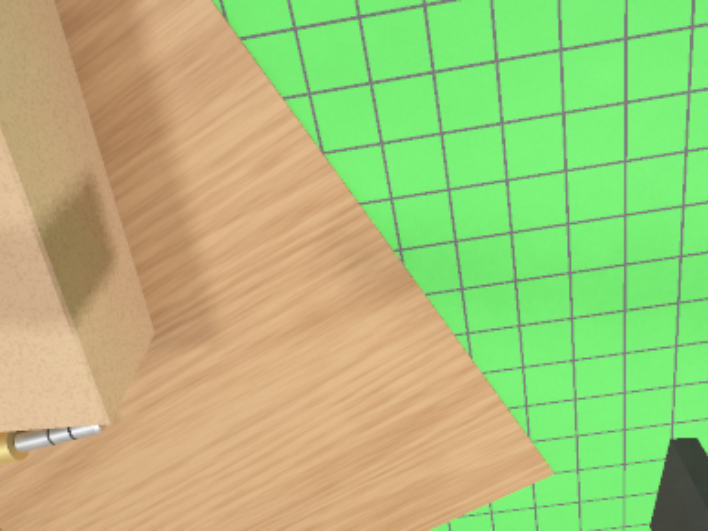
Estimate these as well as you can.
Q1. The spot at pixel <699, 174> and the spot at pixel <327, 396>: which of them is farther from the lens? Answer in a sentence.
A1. Between the spot at pixel <699, 174> and the spot at pixel <327, 396>, the more distant from the lens is the spot at pixel <327, 396>.

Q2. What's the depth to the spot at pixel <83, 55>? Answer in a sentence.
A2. Relative to the camera, the spot at pixel <83, 55> sits at a depth of 185 mm.

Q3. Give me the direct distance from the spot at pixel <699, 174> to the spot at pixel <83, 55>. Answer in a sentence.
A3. Between the spot at pixel <699, 174> and the spot at pixel <83, 55>, the distance is 163 mm.

